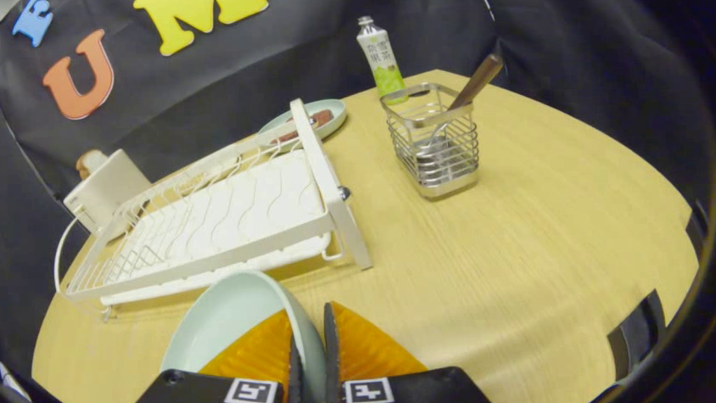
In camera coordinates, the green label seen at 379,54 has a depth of 44 cm.
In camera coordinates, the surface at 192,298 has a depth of 25 cm.
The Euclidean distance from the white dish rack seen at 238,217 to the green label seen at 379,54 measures 41 cm.
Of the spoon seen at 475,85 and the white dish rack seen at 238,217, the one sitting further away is the white dish rack.
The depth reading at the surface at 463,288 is 20 cm.
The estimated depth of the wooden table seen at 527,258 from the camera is 20 cm.
